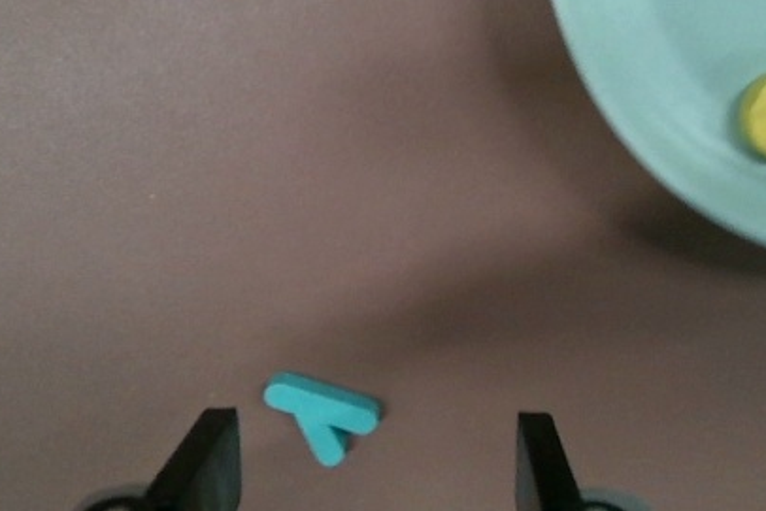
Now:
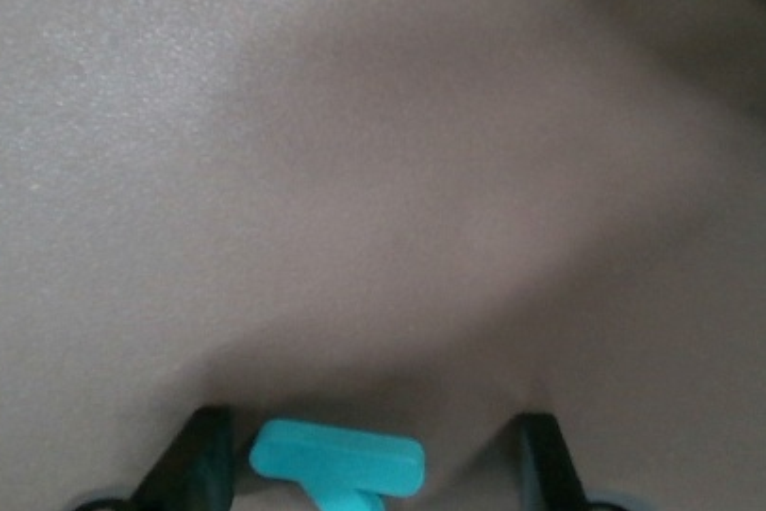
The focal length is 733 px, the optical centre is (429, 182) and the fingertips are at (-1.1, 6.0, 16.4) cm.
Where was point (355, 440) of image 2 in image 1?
[334, 393]
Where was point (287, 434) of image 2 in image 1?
[289, 383]
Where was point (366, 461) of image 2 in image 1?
[339, 408]
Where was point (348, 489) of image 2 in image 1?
[324, 424]
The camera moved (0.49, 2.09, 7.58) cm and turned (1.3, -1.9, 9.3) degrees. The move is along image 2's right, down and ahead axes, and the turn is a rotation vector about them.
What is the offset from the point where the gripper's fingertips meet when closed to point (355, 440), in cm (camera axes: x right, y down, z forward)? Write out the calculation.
Same point in image 1: (334, 393)
Lens distortion: small
Without the rotation = (334, 393) rotated by (-1.3, 1.9, -9.3) degrees = (395, 421)
Shift in x = 395 - 355 = 40 px
Pixels from centre = 395 - 429 = -34 px
Depth = (focal length * move right - pixels from centre * move ahead) / shift = (733 * 0.49 - (-34) * 7.58) / 40 = (359.17 - (-257.72)) / 40 = 616.89 / 40 = 15.4 cm
Right of the camera = (x - centre x) * depth / focal length = (355 - 429) * 15.4 / 733 = -1.6 cm
Down from the camera = (y - centre y) * depth / focal length = (440 - 182) * 15.4 / 733 = 5.4 cm
From the fingertips = (right, down, depth) - fingertips = (-1.6, 5.4, 15.4) - (-1.1, 6.0, 16.4) = (-0.5, -0.6, -1.0) cm
Would closing now pinch that exact spot? yes
